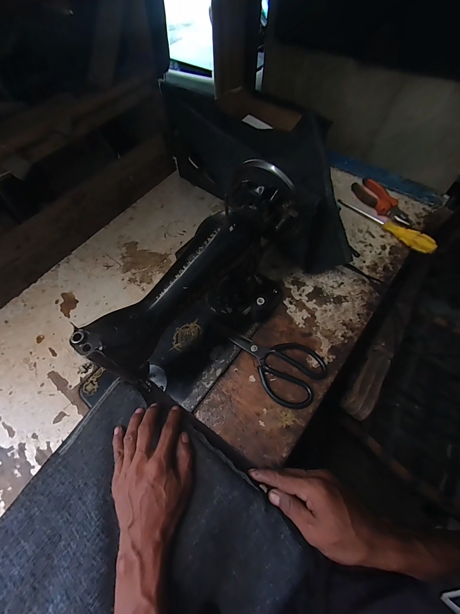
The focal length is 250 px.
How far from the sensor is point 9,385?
432mm

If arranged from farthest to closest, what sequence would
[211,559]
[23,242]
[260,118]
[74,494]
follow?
[260,118], [23,242], [74,494], [211,559]

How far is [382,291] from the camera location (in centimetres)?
49.2

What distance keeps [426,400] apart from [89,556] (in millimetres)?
874

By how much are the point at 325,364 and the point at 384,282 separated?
0.21 m

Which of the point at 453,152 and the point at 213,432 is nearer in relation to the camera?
the point at 213,432

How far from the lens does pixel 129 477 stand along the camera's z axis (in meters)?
0.32

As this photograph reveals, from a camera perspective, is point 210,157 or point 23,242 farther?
point 23,242

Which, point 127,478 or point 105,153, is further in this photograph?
point 105,153

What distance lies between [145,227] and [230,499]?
532 millimetres

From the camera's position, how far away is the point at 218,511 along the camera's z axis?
325mm

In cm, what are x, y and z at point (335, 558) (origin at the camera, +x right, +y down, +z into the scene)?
(11.5, 27.5, 27.8)

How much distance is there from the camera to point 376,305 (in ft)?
1.53

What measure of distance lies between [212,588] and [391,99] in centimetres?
96.7

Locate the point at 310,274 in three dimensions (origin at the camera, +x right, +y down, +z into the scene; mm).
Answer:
(161, -65, 507)

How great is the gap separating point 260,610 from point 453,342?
940 millimetres

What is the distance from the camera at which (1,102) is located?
501 mm

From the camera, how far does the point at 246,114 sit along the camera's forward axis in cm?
65.8

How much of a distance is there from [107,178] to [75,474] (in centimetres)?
66.7

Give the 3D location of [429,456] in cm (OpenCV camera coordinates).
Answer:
(53.0, 39.6, 67.5)

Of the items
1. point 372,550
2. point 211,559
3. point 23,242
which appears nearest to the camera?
point 372,550

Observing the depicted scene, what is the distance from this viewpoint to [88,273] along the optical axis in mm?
530

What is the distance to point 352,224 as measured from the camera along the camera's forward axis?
22.05 inches
